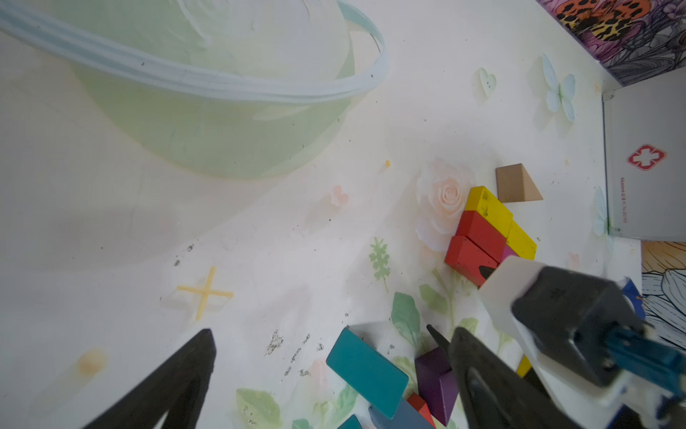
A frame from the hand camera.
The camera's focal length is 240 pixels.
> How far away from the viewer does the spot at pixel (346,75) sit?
21.6 cm
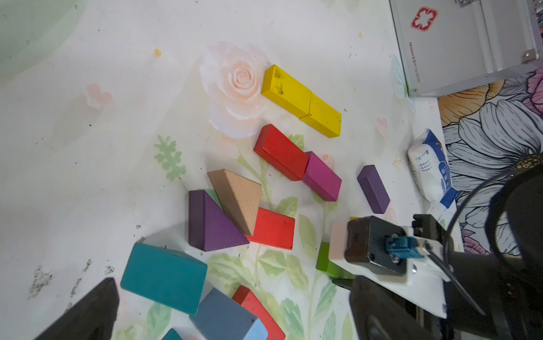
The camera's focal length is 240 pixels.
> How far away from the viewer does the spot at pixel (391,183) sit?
42.8 cm
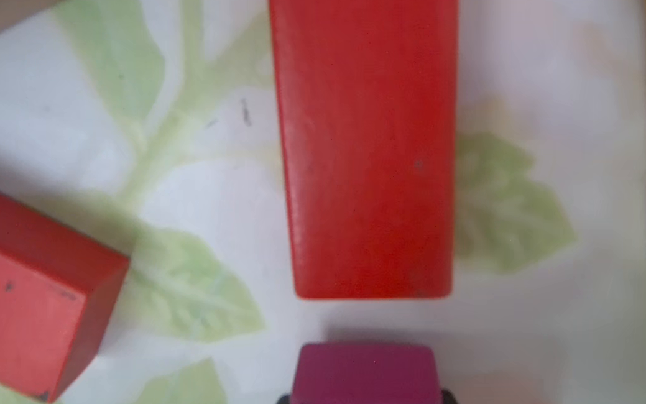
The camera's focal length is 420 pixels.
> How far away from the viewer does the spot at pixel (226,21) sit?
8.1 cm
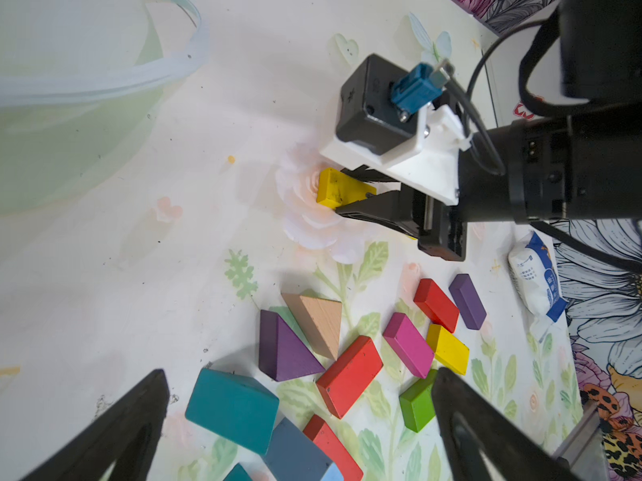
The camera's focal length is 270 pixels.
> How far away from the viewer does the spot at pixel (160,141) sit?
17.9 cm
